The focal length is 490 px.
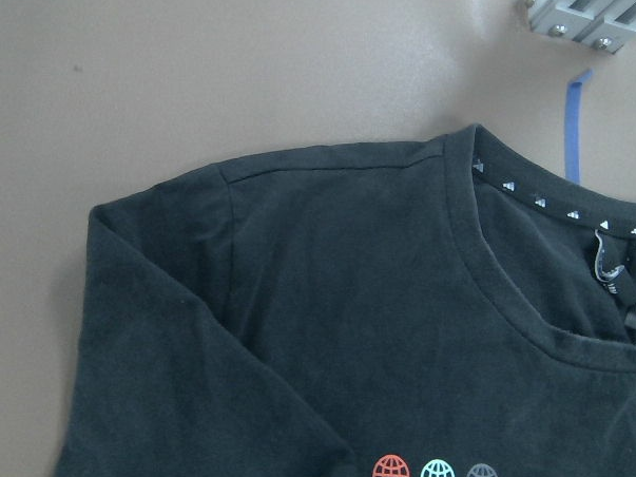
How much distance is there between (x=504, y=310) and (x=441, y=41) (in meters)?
0.16

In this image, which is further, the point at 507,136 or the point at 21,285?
the point at 507,136

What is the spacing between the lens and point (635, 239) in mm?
283

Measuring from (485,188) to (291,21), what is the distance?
0.468 feet

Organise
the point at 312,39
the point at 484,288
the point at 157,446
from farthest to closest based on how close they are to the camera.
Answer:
the point at 312,39 → the point at 484,288 → the point at 157,446

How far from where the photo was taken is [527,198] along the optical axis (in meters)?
0.28

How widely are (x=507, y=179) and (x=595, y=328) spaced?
0.09 metres

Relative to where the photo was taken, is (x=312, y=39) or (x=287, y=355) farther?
(x=312, y=39)

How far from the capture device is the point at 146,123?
24.3 centimetres

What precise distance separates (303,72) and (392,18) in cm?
6.9

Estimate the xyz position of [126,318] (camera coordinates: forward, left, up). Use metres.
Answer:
(0.212, 0.083, -0.034)

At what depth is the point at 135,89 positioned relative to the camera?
0.807ft

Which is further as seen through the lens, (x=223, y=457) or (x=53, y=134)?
(x=53, y=134)

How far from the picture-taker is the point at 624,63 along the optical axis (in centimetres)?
32.4

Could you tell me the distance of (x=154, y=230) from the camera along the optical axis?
226mm

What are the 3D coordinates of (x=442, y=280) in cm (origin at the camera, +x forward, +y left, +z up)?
(25.1, -6.4, -2.1)

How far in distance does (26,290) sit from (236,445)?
113 millimetres

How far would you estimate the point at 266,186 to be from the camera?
243 mm

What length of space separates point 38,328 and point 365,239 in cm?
15.4

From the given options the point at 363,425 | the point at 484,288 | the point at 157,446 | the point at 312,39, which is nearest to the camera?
the point at 157,446

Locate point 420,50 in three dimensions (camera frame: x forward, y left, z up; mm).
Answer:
(290, -60, 111)

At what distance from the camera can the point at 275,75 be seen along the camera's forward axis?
26.5 cm

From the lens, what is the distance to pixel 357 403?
0.750 ft
